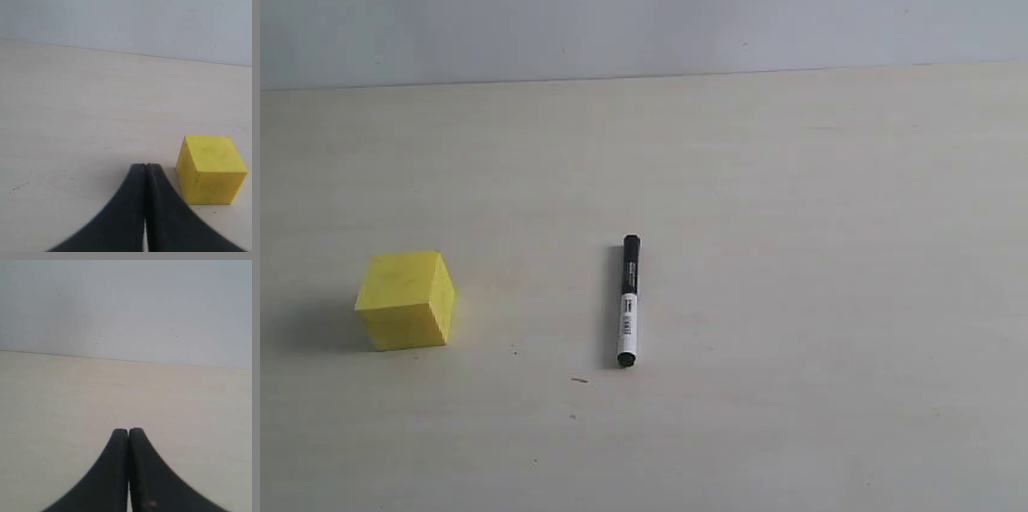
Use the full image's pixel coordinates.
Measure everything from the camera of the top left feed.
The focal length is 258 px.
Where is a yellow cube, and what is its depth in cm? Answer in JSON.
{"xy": [211, 170], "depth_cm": 27.9}
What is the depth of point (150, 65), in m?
0.60
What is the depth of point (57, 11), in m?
0.58
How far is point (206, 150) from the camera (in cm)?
30.2
